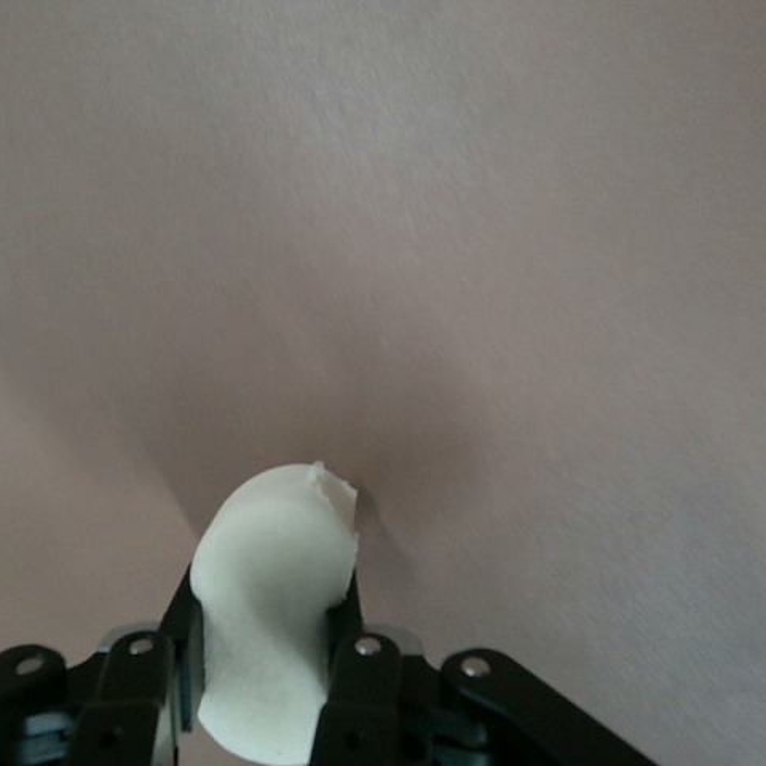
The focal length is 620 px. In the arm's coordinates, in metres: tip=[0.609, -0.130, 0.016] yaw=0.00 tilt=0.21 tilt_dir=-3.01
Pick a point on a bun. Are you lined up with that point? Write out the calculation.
Bun: at (273, 615)
Spot straight below the gripper: (269, 623)
Gap right in the image ~ 0.010 m
Gap up in the image ~ 0.018 m
Image right, in the arm's axes = (cos(yaw), sin(yaw)) = (cos(0.00), sin(0.00)) = (1.000, 0.000)
Image up, in the arm's axes = (-sin(yaw), cos(yaw)) = (0.000, 1.000)
Move = gap right * image right + gap up * image up = 0.010 * (1.000, 0.000) + 0.018 * (0.000, 1.000) = (0.010, 0.018) m
Target = tip + move = (0.609, -0.130) + (0.010, 0.018) = (0.619, -0.112) m
Length of the move = sqrt(0.010**2 + 0.018**2) = 0.021 m
Lined up (within 0.02 m)? 0.021 >= 0.02, so no
